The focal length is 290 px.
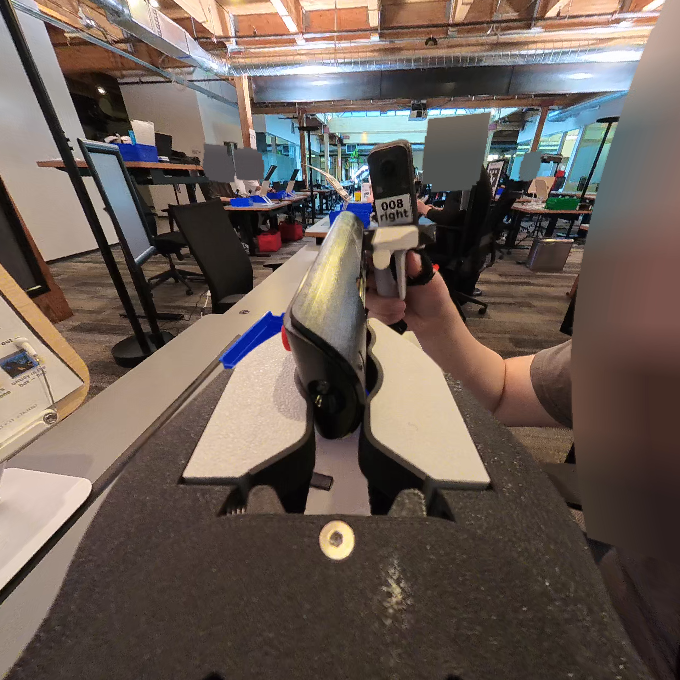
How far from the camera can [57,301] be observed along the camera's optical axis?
240.2cm

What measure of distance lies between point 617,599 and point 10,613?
66.0 cm

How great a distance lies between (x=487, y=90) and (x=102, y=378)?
656.0 cm

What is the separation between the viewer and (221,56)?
4.74 meters

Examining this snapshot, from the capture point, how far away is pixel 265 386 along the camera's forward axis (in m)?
0.09

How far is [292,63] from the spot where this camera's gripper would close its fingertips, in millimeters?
6393

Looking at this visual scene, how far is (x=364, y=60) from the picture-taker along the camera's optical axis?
4.53 meters

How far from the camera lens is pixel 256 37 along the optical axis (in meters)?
4.47

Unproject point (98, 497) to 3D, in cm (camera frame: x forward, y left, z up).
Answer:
(37.5, 31.7, -20.7)

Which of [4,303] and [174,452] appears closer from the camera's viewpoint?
[174,452]

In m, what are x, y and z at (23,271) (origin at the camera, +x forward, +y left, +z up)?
(0.732, 0.812, 0.176)

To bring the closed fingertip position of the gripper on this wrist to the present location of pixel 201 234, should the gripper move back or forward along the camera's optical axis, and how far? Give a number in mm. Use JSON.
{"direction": "forward", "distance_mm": 1173}

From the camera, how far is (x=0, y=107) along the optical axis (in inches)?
133.38

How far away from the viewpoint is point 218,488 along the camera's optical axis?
6.1 cm

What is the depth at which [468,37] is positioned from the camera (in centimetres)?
421.6

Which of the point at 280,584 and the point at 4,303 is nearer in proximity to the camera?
the point at 280,584

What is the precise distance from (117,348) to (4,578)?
79.00 inches

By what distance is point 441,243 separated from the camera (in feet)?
6.72

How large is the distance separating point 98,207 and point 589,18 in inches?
294.39

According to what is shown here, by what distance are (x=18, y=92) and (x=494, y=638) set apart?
6.18 m

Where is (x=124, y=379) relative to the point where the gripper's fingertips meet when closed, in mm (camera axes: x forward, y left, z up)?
(452, 448, -90)

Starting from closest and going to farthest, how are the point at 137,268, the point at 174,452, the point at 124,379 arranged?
the point at 174,452 → the point at 124,379 → the point at 137,268

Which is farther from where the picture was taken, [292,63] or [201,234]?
[292,63]

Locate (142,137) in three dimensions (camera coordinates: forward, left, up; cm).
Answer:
(188.7, 130.4, 133.6)

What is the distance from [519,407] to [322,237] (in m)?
1.87

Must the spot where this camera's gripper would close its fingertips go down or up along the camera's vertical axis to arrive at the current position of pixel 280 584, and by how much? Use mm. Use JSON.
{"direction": "down", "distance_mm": 46}

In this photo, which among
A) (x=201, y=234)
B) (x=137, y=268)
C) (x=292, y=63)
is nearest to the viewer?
(x=137, y=268)
